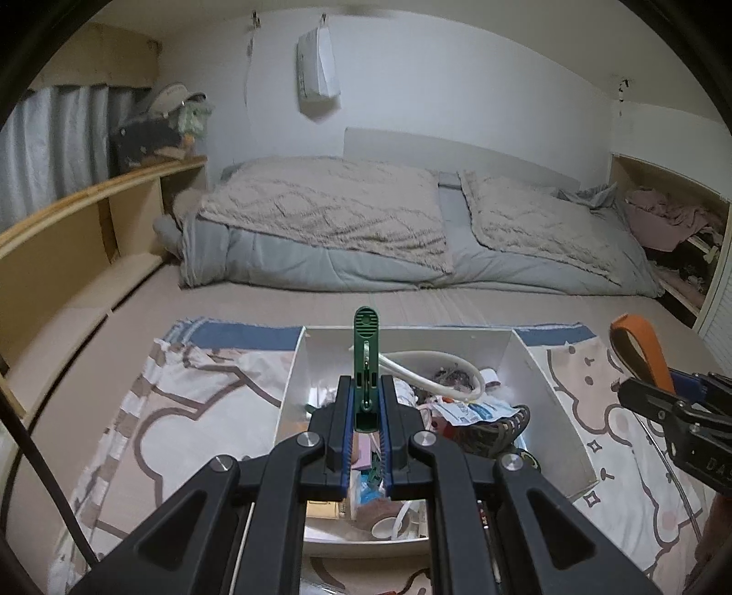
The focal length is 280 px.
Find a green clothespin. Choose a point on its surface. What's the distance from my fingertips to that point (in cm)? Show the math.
Where the fingertips would meet: at (362, 386), depth ≈ 13.1 cm
Green clothespin: at (367, 319), depth ≈ 11.8 cm
Forward = object depth - fingertip depth = 11.8 - 13.1 = -1.3 cm
Right of the fingertips ≈ 0.2 cm
Down from the fingertips ≈ -3.2 cm
Straight-line distance = sqrt(forward^2 + right^2 + down^2) = sqrt((-1.3)^2 + 0.2^2 + (-3.2)^2) = 3.5 cm
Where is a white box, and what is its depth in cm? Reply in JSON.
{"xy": [324, 358], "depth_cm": 39.2}
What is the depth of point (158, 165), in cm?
60.5
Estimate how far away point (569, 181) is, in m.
0.990
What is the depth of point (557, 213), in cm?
80.9
